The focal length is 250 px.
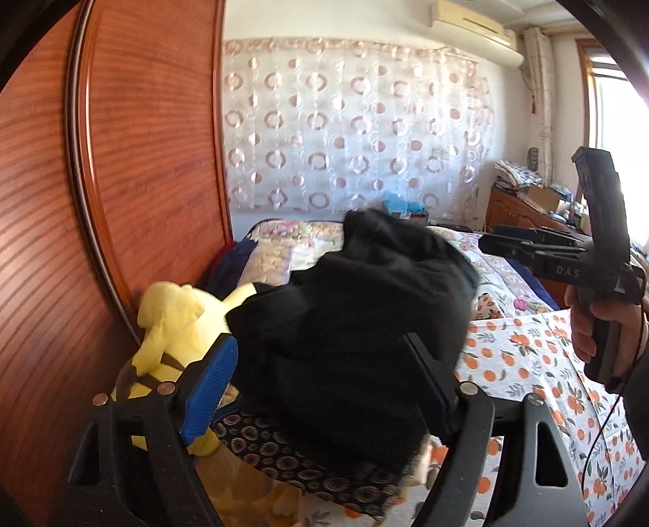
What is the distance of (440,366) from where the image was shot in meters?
0.081

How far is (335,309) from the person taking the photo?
0.576ft

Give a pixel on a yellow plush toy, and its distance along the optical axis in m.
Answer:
(176, 322), 0.386 m

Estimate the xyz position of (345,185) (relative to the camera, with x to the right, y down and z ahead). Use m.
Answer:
(0.163, -0.608, 1.909)

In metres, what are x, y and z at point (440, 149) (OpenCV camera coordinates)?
(0.919, -0.911, 1.729)

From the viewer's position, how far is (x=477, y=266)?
105.3 centimetres

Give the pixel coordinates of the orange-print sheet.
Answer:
(530, 359)

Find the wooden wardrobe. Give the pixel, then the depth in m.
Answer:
(138, 141), 0.430 m

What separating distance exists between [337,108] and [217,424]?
75.94 inches

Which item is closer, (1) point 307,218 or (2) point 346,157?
(2) point 346,157

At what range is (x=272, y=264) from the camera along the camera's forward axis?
36.07 inches

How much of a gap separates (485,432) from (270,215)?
2079 millimetres

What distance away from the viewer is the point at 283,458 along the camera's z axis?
0.151 m

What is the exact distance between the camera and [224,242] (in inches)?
42.03

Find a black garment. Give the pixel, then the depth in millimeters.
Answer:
[357,326], 163 millimeters

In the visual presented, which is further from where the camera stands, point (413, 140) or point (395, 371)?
point (413, 140)

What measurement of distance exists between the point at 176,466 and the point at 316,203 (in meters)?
2.007

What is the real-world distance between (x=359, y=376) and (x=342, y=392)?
1.4cm

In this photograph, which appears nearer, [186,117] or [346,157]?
[186,117]

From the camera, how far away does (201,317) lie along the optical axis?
0.428 meters

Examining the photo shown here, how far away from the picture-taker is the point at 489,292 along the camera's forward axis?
867mm
